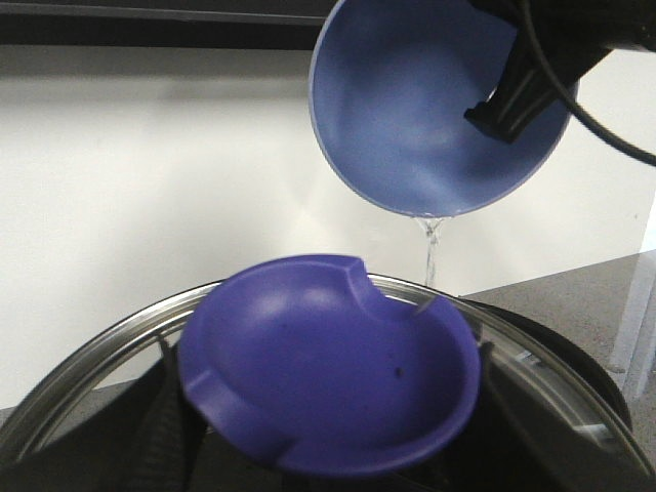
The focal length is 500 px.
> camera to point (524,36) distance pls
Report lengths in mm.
~226 mm
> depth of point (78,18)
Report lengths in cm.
~31.9 cm
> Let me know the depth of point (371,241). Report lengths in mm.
~562 mm
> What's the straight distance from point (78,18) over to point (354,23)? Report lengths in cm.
~17.6 cm
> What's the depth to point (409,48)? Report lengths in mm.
~307 mm
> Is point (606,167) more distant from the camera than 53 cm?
yes
